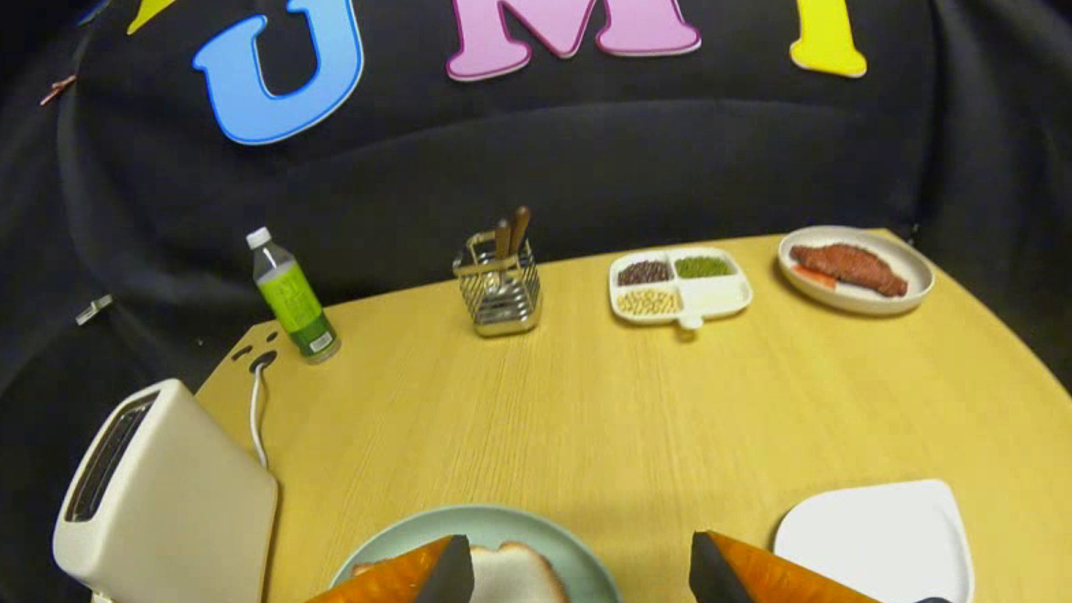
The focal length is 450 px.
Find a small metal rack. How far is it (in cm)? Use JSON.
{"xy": [501, 283], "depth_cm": 45.9}
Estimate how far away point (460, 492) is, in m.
0.329
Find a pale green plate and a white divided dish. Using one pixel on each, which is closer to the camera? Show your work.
Pale green plate: pixel (490, 523), depth ≈ 27.8 cm
White divided dish: pixel (708, 297), depth ≈ 46.1 cm
Depths: 27.8 < 46.1
Closer: pale green plate
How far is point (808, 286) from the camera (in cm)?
43.7
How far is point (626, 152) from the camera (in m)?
0.572
